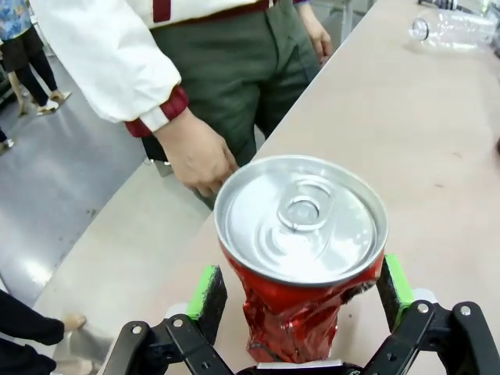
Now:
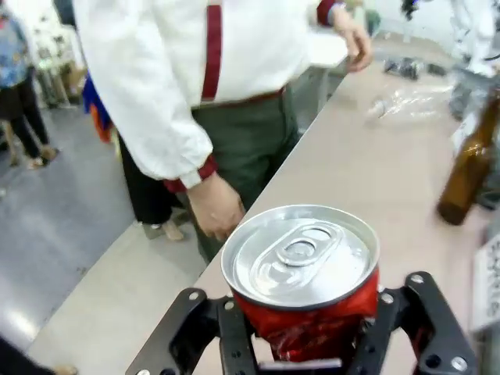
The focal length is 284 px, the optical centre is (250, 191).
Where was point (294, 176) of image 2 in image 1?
[328, 90]
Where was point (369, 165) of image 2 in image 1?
[416, 86]
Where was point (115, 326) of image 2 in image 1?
[125, 269]
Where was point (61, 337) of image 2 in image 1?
[70, 284]
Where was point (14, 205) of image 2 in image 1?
[23, 154]
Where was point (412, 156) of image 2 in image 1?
[461, 84]
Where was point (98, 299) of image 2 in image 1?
[108, 242]
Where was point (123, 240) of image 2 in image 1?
[135, 179]
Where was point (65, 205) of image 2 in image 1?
[75, 148]
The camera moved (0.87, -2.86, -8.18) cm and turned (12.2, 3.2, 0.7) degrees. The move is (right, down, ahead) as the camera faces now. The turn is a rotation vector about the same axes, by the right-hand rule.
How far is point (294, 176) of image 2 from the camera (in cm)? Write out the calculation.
In image 1: (328, 90)
Lens distortion: too large to triangulate
Depth by eye ≈ 42.8 cm
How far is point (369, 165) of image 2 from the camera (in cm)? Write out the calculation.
In image 1: (416, 86)
Lens distortion: too large to triangulate
Depth by eye ≈ 43.4 cm
